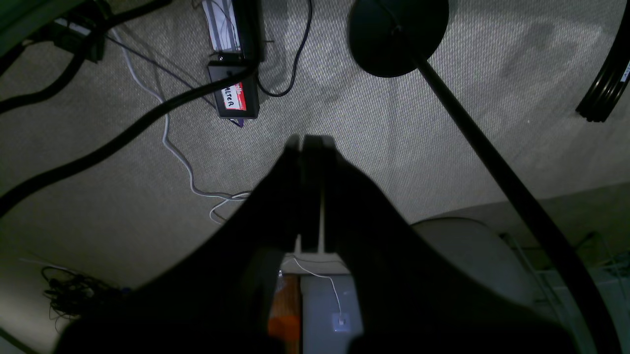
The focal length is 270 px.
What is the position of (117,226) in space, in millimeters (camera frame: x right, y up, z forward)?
(-791, -198, 1072)

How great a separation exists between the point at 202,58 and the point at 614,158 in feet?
4.423

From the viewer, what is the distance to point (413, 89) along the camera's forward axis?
71.8 cm

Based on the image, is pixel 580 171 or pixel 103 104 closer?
pixel 103 104

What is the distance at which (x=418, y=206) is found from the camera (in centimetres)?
107.5

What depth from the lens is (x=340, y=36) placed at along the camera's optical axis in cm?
61.5

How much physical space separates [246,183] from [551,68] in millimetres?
923

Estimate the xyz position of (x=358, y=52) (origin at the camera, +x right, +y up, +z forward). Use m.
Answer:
(0.098, 0.289, 0.625)

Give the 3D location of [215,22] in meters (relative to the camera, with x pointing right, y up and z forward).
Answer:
(-0.196, 0.304, 0.525)

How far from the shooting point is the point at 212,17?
1.704ft

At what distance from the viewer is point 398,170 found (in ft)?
3.041

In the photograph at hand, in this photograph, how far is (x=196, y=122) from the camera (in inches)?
29.81

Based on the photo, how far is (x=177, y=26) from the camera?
579mm

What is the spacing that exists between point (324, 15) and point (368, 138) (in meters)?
0.362

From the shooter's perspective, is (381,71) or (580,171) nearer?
(381,71)

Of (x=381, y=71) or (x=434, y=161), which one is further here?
(x=434, y=161)

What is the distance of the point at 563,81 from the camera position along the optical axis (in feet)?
2.302

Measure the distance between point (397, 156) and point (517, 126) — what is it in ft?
1.151

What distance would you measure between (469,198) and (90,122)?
50.30 inches

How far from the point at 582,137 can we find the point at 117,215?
163.1 cm

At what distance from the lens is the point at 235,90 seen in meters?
0.615
